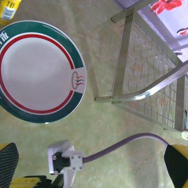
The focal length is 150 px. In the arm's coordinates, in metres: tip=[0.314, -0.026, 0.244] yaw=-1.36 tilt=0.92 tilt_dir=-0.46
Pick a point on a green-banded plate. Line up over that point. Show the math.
Green-banded plate: pixel (35, 70)
Where the gripper would land: (10, 126)
Error right in the image ≈ 0.034 m
Error up in the image ≈ 0.108 m
Image right, in the arm's axes = (cos(yaw), sin(yaw)) = (cos(-1.36), sin(-1.36)) = (0.209, -0.978)
Image up, in the arm's axes = (-sin(yaw), cos(yaw)) = (0.978, 0.209)
Move = error right × image right + error up × image up = 0.034 × (0.209, -0.978) + 0.108 × (0.978, 0.209) = (0.113, -0.011) m
Goal = tip + move = (0.314, -0.026) + (0.113, -0.011) = (0.427, -0.037) m
Distance to move = √(0.113² + (-0.011)²) = 0.114 m
Lined up before the move (within 0.02 m)? 0.114 ≥ 0.02, so no
